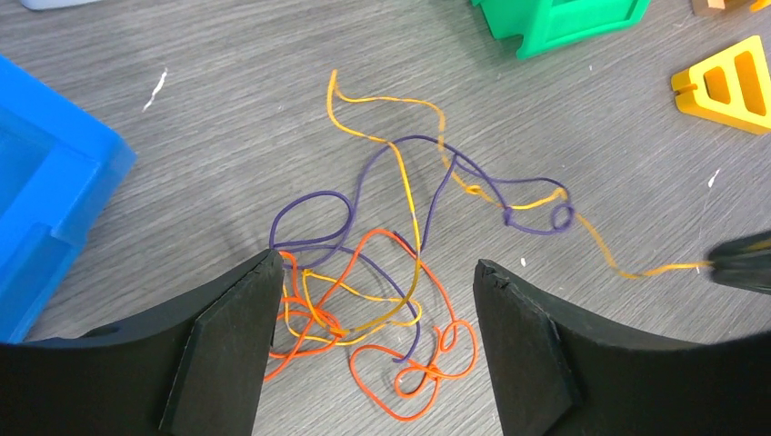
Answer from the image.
[request] If you faced the camera, which of your ears, right or left, would be farther from the yellow triangle near x=721, y=88?
[reply] right
[request] To centre the blue bin near x=68, y=159 by trimming the frame, which side should I trim, right or left?
[reply] right
[request] If this photo were cropped to just its left half, would most of the blue bin near x=68, y=159 survive the crop?
[reply] yes
